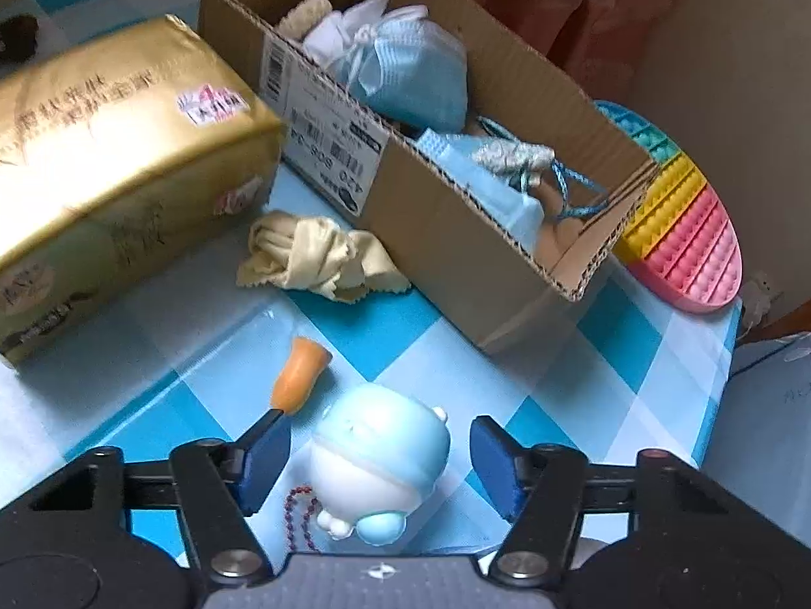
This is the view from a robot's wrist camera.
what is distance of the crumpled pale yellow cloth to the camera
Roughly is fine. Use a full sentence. The estimated depth of the crumpled pale yellow cloth from the camera is 7 inches.
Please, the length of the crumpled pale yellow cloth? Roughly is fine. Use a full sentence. The longest visible dimension of the crumpled pale yellow cloth is 3 inches.
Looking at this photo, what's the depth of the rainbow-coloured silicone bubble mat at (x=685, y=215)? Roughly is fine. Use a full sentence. The rainbow-coloured silicone bubble mat sits 13 inches from the camera.
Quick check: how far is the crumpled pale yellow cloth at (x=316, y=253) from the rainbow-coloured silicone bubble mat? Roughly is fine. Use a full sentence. The 3D distance between the crumpled pale yellow cloth and the rainbow-coloured silicone bubble mat comes to 12 inches.
